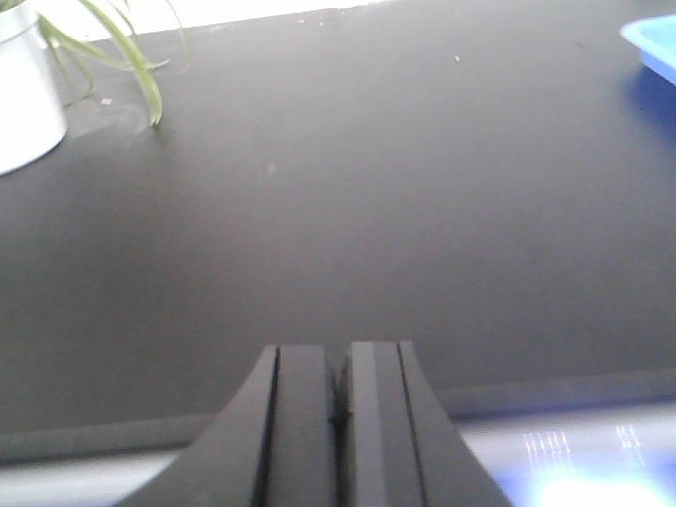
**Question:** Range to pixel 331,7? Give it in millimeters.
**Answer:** The camera is 855 millimeters from pixel 331,7.

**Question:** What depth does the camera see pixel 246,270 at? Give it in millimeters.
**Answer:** Somewhere near 365 millimeters.

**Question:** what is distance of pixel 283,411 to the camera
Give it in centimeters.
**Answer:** It's roughly 9.6 centimeters from the lens.

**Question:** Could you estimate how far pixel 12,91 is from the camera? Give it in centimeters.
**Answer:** I'd estimate 51.4 centimeters.

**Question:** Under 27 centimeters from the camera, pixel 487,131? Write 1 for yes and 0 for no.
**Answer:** 0

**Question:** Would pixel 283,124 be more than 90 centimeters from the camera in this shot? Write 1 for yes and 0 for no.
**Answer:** 0

